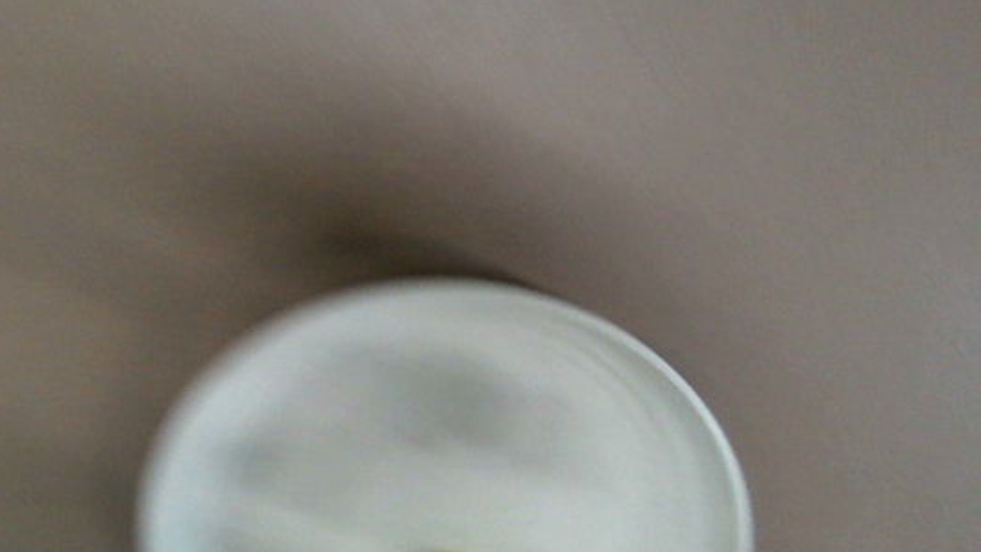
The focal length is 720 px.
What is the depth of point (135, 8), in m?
0.207
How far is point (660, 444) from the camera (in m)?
0.237
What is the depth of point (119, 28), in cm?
20.9
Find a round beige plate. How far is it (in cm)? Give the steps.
Pixel: (279, 427)
Opposite edges: (139, 520), (750, 520)
Apparent size = 750 - 139 = 611 px
True size ~ 19.7 cm
Depth = focal length * true size / apparent size = 720 * 19.7 / 611 = 23.2 cm
